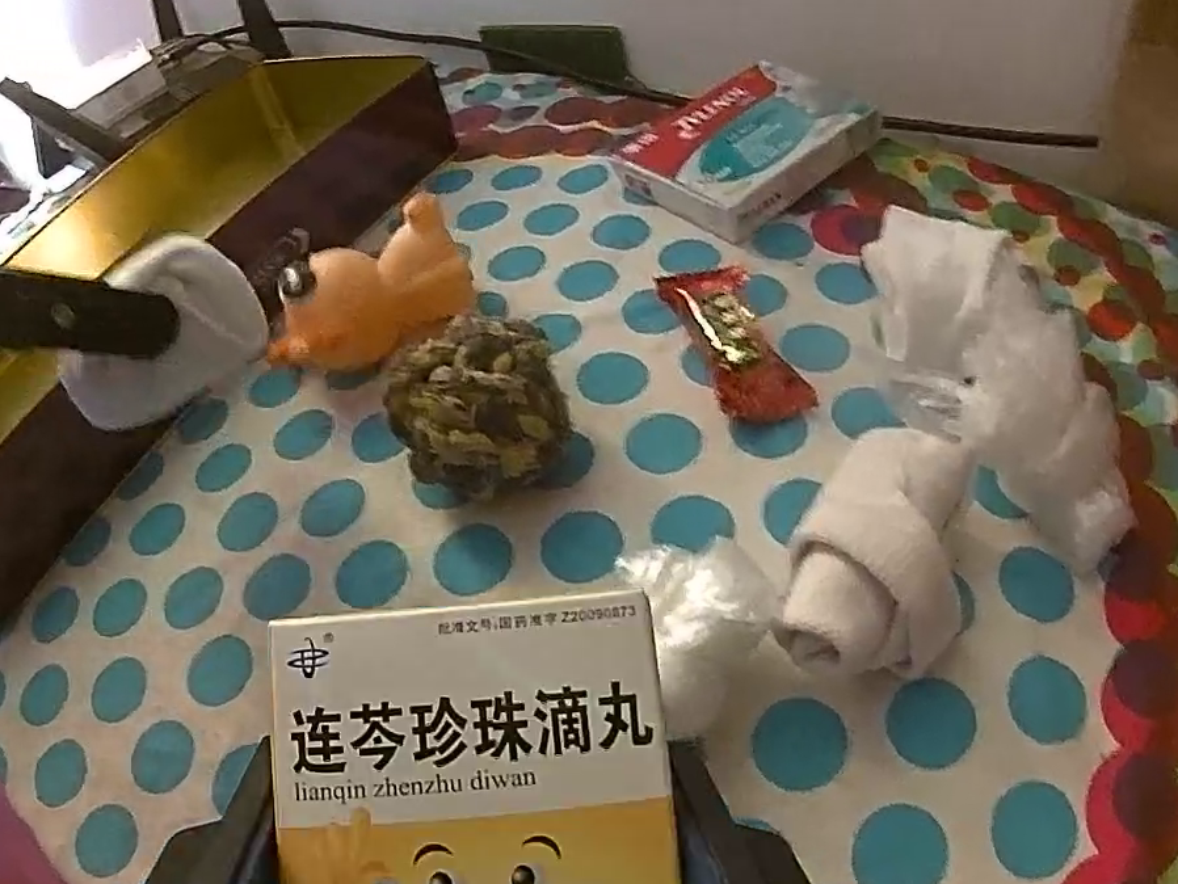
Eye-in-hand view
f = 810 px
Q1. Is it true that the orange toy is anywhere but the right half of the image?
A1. yes

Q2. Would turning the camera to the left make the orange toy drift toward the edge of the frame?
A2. no

